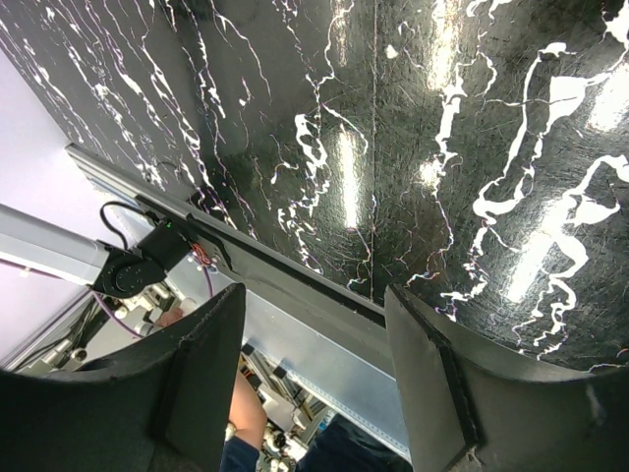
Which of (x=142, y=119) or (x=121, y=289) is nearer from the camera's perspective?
(x=142, y=119)

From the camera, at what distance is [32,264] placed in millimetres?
448

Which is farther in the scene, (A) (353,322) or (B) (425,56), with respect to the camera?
(A) (353,322)

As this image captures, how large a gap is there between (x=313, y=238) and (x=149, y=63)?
210 millimetres

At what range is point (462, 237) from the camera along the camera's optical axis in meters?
0.25

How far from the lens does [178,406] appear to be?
0.258 feet

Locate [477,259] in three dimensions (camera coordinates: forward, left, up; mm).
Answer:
(256, -106, -13)

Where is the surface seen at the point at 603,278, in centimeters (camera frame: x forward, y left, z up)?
(20.7, -15.5, -2.1)

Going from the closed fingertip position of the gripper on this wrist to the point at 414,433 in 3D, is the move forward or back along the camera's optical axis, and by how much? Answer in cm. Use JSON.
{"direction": "back", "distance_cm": 4.2}

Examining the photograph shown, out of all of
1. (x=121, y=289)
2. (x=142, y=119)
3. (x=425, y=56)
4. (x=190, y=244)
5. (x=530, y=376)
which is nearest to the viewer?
(x=530, y=376)

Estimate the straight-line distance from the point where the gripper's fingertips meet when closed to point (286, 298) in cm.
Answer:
39.1

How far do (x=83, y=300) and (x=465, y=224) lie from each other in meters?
0.88

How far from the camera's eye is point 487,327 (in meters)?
0.30

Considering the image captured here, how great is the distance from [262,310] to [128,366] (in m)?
0.59

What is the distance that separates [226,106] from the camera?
304 mm

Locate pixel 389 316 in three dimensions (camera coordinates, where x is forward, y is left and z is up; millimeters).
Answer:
(141, -26, -28)

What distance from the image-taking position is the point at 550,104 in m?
0.16

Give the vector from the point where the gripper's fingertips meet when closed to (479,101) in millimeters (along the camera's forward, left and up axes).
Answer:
(30, -77, 84)

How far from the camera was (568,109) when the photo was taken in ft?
0.52

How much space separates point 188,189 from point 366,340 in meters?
0.29

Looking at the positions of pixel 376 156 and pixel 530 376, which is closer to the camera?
pixel 530 376

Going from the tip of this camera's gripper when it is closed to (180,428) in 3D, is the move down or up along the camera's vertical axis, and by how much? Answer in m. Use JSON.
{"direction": "down", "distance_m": 0.020}

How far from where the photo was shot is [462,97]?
18.3 cm

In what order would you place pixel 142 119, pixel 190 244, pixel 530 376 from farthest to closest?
pixel 190 244 > pixel 142 119 > pixel 530 376

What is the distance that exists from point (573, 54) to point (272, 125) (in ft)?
0.64

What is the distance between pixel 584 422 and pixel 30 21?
55.8 cm

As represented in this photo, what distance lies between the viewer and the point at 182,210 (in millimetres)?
551
